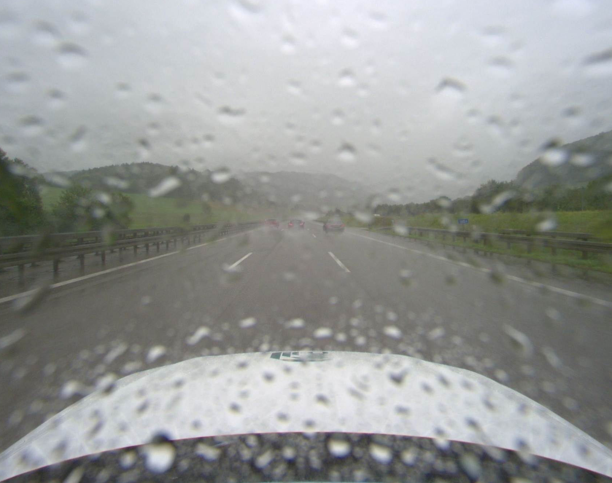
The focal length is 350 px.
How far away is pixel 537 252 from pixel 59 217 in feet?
177

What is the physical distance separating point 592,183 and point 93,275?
181 feet

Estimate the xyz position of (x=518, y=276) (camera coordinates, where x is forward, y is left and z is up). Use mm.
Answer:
(8883, -5152, -803)

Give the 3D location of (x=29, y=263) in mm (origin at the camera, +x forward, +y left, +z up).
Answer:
(9017, 7211, -539)

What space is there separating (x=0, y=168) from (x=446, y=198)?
94.0 m

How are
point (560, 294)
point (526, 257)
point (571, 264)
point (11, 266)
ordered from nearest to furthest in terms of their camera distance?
point (560, 294) < point (11, 266) < point (571, 264) < point (526, 257)

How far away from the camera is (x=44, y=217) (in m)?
41.0

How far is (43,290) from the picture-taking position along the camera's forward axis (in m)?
7.71

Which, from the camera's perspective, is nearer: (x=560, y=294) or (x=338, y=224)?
(x=560, y=294)

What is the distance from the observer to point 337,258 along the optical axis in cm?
1318

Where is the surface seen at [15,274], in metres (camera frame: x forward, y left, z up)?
(9.06, 7.61, -0.81)

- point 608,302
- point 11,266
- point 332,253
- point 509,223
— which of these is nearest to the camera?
point 608,302

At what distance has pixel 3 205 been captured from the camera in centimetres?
3574

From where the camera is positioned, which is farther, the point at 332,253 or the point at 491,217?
the point at 491,217

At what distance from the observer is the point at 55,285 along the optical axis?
8275 millimetres

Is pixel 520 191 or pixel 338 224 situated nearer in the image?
pixel 338 224

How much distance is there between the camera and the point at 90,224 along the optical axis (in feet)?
163

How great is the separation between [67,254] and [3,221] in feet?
114

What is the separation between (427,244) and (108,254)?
1577 centimetres

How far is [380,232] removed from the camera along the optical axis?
117 feet

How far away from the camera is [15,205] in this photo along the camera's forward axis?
1449 inches

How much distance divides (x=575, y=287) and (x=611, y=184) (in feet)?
163

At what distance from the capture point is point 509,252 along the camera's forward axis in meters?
14.2
